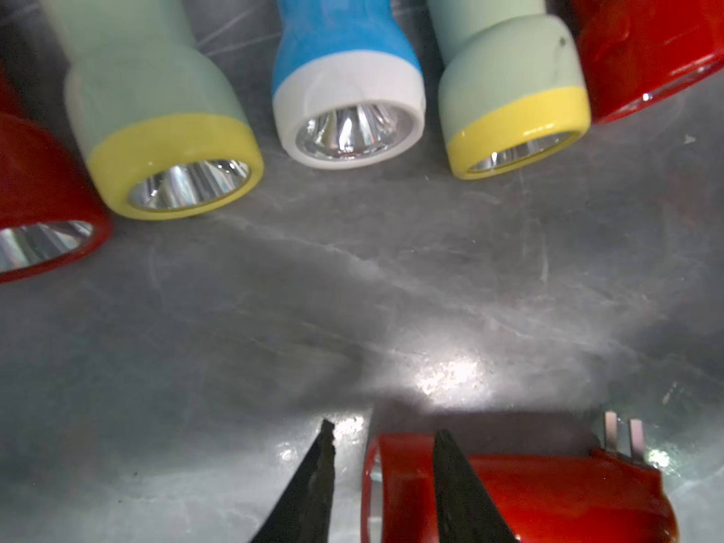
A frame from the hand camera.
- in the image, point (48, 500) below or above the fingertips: Below.
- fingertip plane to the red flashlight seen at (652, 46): 6.0 centimeters.
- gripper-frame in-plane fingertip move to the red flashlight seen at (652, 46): Right 8.8 centimeters / up 10.6 centimeters.
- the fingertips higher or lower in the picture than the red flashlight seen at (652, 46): Lower.
